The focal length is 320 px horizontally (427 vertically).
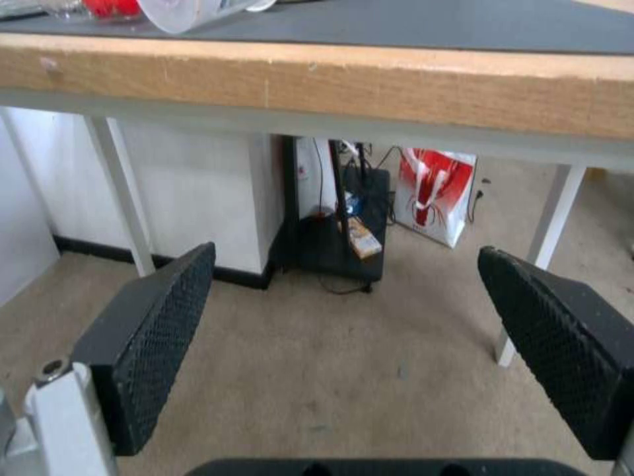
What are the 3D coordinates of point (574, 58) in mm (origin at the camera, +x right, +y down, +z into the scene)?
(127, -68, 157)

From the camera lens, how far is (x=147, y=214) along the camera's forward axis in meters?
1.149

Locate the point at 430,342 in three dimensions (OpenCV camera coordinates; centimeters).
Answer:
(35.7, 24.1, 100.5)

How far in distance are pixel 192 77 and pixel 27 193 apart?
1401mm

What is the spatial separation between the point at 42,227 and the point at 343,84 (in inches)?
59.79

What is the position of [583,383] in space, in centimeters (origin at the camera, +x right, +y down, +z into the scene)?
(6.4, 2.6, 7.6)

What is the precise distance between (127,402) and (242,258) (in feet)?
3.587

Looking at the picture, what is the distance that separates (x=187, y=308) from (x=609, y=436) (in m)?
0.108

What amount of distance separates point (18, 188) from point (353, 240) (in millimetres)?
1215

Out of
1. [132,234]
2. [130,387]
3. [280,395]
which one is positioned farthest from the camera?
[132,234]

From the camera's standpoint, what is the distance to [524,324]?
96 millimetres

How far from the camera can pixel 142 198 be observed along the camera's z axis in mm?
1120

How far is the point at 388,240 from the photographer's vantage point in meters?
1.369

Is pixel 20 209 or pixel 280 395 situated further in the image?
pixel 20 209

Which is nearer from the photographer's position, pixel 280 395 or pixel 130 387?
pixel 130 387

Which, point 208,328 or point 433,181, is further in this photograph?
point 433,181

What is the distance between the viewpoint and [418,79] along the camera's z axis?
150mm

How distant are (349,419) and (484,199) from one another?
1199mm

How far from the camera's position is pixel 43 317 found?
108.4 cm

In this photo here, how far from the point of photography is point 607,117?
134mm

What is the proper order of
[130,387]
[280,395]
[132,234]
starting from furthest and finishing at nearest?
1. [132,234]
2. [280,395]
3. [130,387]

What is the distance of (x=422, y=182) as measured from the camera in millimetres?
1292

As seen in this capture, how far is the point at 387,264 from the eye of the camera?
1267 millimetres
